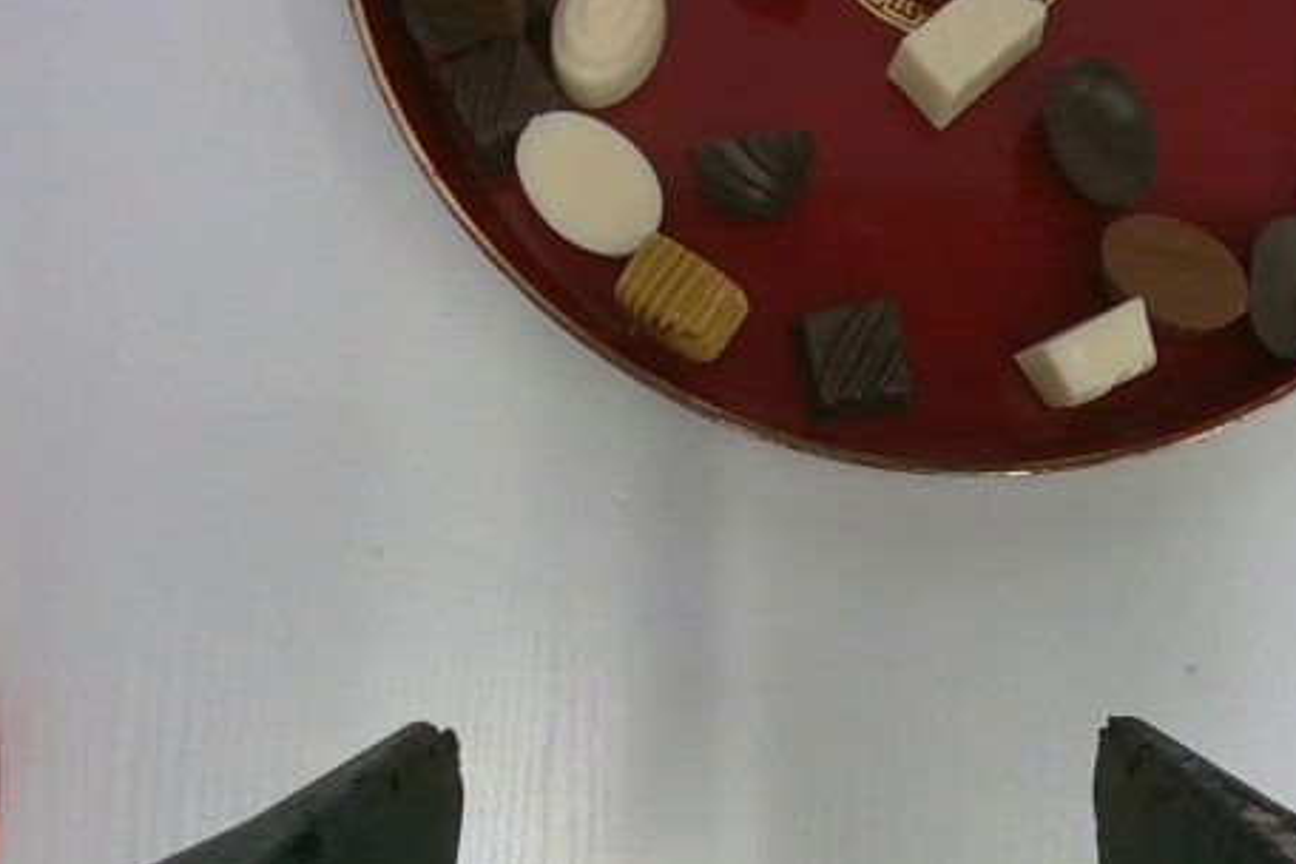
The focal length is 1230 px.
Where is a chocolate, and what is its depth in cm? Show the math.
Position in the image: (848, 336)
Endpoints: (845, 308), (860, 417)
Apparent size = √((860 - 845)² + (417 - 308)²) = 110 px
True size ≈ 2.6 cm
Distance from the camera = focal length × true size / apparent size = 1230 × 2.6 / 110 = 29.1 cm
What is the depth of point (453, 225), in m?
0.307
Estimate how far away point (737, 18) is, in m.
0.311
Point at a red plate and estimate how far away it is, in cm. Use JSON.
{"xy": [1260, 4], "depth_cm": 31.4}
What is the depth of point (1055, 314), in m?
0.307
